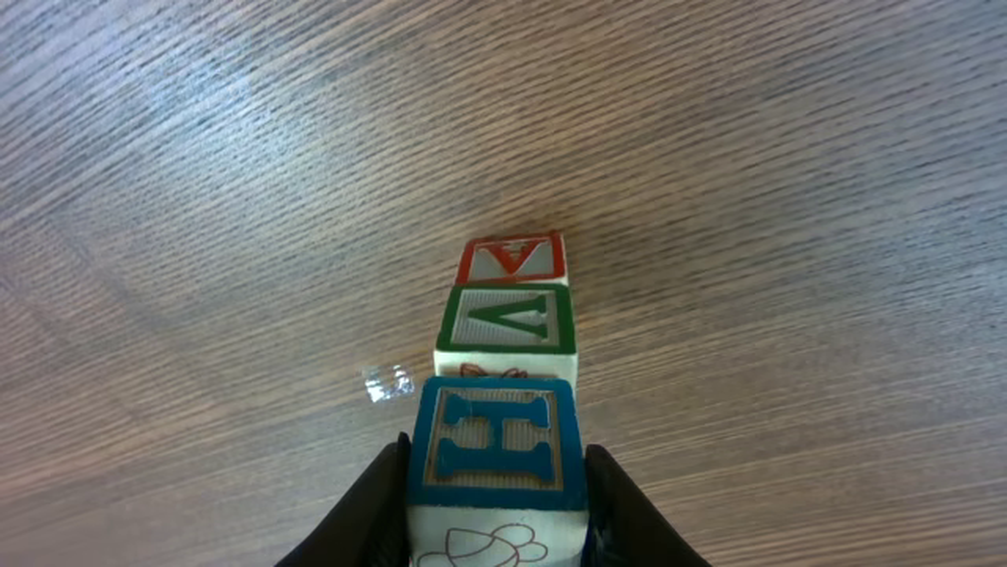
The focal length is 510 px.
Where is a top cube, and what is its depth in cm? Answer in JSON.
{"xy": [523, 259], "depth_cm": 13.9}
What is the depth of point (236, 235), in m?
0.166
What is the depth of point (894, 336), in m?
0.167
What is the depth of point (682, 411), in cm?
18.8
